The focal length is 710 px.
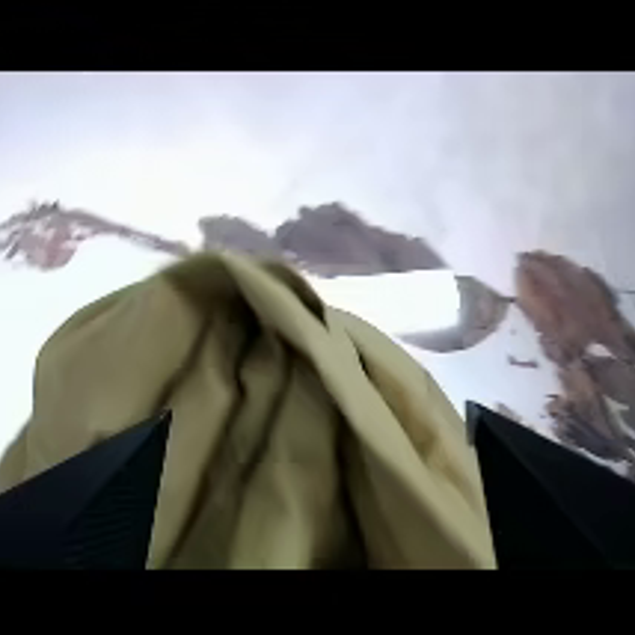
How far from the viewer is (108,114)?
0.500 metres

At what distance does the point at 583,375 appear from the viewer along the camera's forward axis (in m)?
0.507

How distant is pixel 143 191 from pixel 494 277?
0.257 meters

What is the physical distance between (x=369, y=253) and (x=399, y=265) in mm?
23

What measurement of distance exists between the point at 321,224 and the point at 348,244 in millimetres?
24

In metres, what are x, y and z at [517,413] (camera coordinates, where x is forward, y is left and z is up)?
(0.486, -0.136, -0.066)

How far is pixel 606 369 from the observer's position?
513 mm

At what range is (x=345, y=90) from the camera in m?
0.550

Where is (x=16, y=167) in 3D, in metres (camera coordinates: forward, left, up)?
(0.473, 0.201, 0.100)

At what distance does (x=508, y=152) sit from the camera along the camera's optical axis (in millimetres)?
582

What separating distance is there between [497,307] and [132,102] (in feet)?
0.980

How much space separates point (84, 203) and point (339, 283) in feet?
0.591

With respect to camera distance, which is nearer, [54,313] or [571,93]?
[54,313]

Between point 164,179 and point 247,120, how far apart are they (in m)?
0.079

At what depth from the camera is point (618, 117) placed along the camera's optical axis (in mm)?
605

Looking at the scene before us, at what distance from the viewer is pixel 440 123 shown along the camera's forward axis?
0.570 m

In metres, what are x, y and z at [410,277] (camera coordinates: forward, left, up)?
(0.510, -0.066, 0.028)

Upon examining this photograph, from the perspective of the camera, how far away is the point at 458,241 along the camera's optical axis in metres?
0.537

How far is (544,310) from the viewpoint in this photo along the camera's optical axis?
0.522 meters
